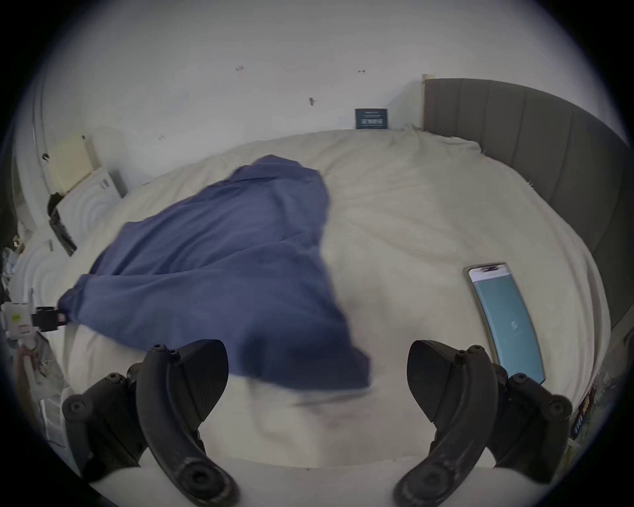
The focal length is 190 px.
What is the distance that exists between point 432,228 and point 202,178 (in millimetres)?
653

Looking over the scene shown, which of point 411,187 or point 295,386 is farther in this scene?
point 411,187

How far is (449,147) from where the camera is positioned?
0.419 m

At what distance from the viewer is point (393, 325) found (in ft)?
0.512

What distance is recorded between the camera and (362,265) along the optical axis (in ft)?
0.676

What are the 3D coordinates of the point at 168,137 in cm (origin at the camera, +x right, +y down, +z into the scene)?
(-94.7, -74.4, 79.6)

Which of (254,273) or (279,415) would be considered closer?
(279,415)

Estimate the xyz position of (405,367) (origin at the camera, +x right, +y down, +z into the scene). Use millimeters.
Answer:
(75, 96, 127)

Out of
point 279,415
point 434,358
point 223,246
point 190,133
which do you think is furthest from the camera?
point 190,133

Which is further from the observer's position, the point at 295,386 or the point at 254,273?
the point at 254,273

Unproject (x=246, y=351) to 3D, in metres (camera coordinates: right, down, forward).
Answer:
(-0.063, 0.087, 0.146)

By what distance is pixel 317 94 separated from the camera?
733 mm

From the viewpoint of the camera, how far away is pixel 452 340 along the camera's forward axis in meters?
0.133

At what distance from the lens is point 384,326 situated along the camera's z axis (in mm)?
156

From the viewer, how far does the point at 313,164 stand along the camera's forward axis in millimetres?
427

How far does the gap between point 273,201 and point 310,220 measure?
95mm

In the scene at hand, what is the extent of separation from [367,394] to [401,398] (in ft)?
0.093

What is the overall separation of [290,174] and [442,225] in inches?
11.27

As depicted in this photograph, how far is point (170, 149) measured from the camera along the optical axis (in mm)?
854

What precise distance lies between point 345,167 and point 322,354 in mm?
375

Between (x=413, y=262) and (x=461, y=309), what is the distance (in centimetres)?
7.7

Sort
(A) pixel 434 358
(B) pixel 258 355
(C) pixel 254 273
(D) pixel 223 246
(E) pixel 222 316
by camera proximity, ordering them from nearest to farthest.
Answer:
(A) pixel 434 358 < (B) pixel 258 355 < (E) pixel 222 316 < (C) pixel 254 273 < (D) pixel 223 246

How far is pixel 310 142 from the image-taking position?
63.7 centimetres
